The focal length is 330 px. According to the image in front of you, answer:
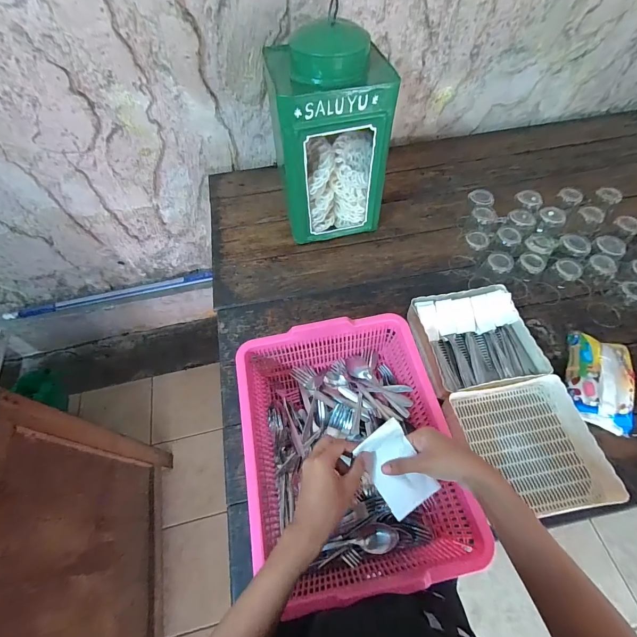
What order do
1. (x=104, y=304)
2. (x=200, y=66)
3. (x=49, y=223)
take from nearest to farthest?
(x=200, y=66) → (x=49, y=223) → (x=104, y=304)

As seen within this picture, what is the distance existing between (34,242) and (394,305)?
126.2 cm

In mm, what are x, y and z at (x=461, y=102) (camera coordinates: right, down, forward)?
(446, -672, 1042)

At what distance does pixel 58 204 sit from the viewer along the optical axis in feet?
3.463

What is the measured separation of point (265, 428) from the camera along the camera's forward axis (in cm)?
56.6

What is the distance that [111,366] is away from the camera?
1432 millimetres

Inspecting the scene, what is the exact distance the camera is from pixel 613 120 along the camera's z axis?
1098mm

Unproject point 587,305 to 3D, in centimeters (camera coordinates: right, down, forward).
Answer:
(60.7, -2.8, 73.9)

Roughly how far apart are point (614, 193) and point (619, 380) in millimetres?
468

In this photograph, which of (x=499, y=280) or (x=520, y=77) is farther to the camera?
(x=520, y=77)

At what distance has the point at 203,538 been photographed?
45.48 inches

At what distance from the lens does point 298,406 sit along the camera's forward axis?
614 millimetres

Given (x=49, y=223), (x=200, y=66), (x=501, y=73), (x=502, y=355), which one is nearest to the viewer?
(x=502, y=355)

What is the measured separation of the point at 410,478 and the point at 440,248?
0.602 m

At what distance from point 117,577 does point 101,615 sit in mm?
72

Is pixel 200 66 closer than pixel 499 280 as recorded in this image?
No

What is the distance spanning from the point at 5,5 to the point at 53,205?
0.514 m

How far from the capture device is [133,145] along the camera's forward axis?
0.959 meters

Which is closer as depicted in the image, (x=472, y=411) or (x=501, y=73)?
(x=472, y=411)

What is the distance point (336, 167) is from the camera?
745 mm

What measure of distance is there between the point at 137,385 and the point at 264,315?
2.961ft

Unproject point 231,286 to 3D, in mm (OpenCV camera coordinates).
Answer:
(-209, -75, 790)

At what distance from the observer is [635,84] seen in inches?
42.80
